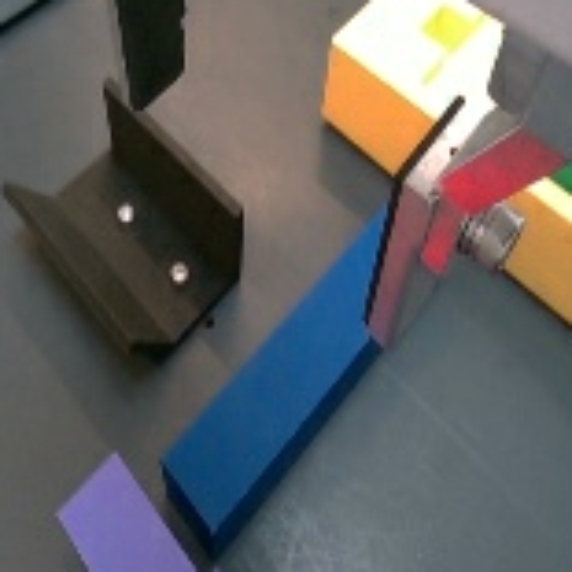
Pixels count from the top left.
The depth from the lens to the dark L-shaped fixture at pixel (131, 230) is 14.2 in.
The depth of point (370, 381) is 13.2 in.
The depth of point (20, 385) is 12.3 in.
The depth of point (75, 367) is 12.7 in.
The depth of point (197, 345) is 13.2 in.
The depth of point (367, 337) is 12.0 in.
